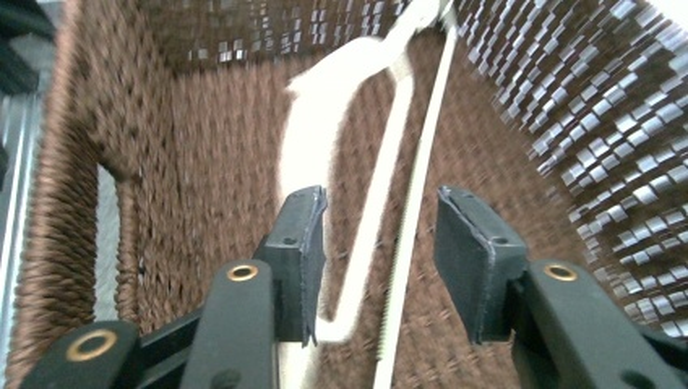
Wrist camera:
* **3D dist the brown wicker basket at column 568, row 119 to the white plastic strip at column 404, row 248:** 136mm
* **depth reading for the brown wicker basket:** 226mm
